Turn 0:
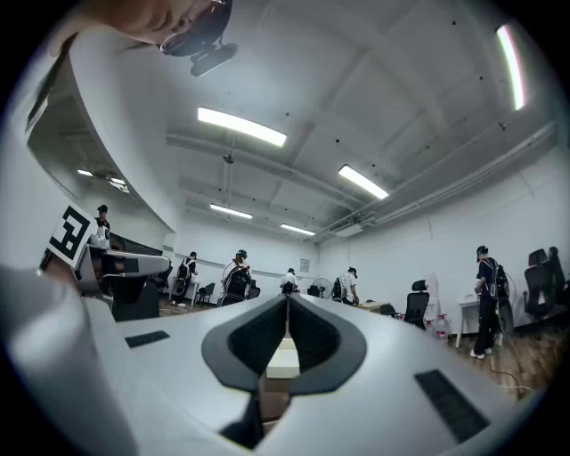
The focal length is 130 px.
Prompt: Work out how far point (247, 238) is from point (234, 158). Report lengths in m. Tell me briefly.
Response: Between point (247, 238) and point (234, 158), the distance is 3.10 metres.

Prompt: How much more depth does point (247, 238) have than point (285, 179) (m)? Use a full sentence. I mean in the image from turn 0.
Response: The depth gap between point (285, 179) and the farther point (247, 238) is 2.06 metres.

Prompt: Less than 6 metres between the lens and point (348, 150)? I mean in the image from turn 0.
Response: yes

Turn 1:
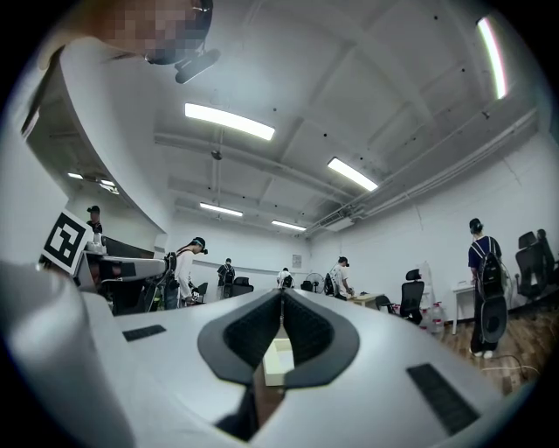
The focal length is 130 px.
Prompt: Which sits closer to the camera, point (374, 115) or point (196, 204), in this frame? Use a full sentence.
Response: Between point (374, 115) and point (196, 204), the one that comes first in depth is point (374, 115).

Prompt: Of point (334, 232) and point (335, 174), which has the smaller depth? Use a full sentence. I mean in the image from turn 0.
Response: Comparing point (334, 232) and point (335, 174), the smaller distance from the camera belongs to point (335, 174).

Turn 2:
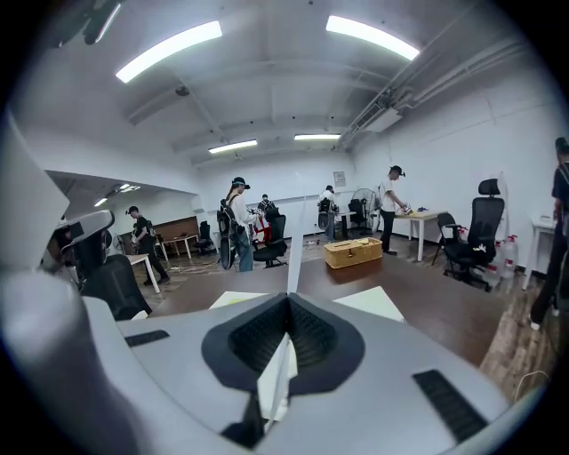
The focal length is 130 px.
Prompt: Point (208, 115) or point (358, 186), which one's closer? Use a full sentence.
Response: The nearer to the camera, of point (358, 186) and point (208, 115), is point (208, 115).

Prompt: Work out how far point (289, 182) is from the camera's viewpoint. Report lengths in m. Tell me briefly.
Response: The camera sees point (289, 182) at a depth of 4.51 metres.

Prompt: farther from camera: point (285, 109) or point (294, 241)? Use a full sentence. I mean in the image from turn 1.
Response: Between point (285, 109) and point (294, 241), the one lying at greater depth is point (294, 241).

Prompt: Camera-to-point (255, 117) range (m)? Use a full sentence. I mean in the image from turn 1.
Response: As far as I can tell, point (255, 117) is 2.00 metres from the camera.

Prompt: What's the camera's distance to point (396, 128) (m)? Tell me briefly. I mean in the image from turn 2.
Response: Point (396, 128) lies at roughly 2.25 metres from the camera.

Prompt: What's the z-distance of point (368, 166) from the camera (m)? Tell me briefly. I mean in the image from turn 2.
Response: The camera depth at point (368, 166) is 3.69 metres.

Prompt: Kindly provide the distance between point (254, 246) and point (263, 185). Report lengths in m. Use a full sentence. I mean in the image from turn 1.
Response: The vector from point (254, 246) to point (263, 185) has a length of 2.49 metres.

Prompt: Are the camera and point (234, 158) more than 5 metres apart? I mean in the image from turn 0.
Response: no

